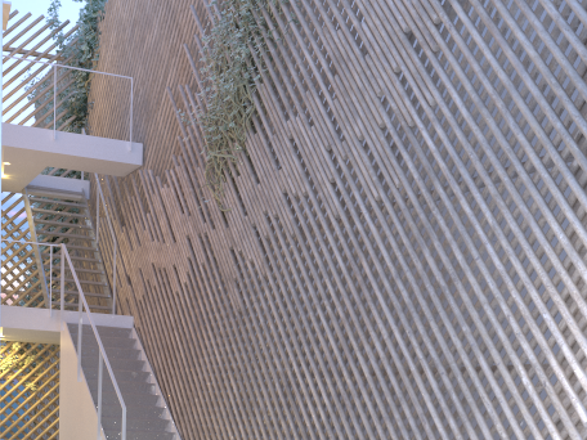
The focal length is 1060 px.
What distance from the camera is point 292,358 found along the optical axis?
588 cm

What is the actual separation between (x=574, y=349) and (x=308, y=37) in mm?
2818

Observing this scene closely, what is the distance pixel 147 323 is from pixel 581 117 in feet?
17.3

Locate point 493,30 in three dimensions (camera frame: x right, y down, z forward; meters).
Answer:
(0.79, -0.71, 4.50)

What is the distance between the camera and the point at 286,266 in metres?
6.13

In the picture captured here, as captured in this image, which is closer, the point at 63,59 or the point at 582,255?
the point at 582,255

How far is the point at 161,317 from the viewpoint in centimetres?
807

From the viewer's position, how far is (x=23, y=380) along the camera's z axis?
10.2 m

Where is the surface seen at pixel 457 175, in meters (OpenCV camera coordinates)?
(0.70, -0.18, 4.71)

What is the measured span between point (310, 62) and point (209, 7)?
1809 mm

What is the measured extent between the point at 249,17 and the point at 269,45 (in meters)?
0.43

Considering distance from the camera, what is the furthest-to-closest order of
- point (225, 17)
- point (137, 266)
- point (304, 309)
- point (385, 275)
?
point (137, 266)
point (225, 17)
point (304, 309)
point (385, 275)

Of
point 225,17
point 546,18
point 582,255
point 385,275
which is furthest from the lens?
point 225,17

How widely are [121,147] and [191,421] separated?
253cm

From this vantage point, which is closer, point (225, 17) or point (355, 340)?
point (355, 340)

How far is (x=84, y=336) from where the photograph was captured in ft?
27.3

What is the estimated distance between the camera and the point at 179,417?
295 inches

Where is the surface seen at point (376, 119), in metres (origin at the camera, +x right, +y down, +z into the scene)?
(0.40, -0.44, 5.31)

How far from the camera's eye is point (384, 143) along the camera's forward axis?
5214mm

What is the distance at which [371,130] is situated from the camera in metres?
5.35

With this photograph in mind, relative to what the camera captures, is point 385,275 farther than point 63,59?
No

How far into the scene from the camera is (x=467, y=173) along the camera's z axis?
4.54 meters

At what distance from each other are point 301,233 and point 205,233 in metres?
1.37
